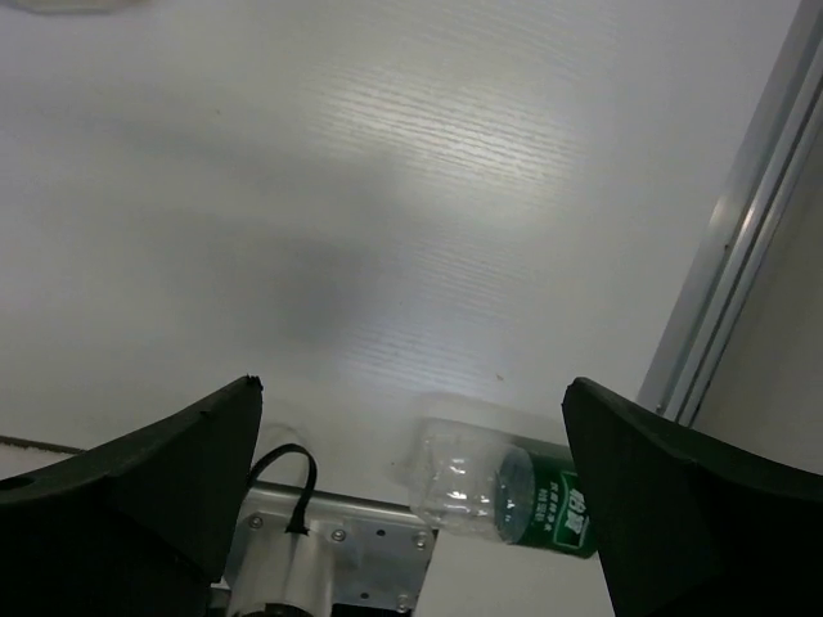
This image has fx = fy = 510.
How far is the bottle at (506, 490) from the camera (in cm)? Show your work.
True size ≈ 6.9 cm
Edge pixels: (497, 541), (515, 445)
Size in pixels = sqrt((515 - 497)^2 + (541 - 445)^2) = 98 px
Depth = focal length * true size / size in pixels = 510 * 6.9 / 98 = 35.9 cm
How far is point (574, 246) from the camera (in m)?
0.329
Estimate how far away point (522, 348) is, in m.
0.348
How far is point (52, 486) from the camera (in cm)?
7.2
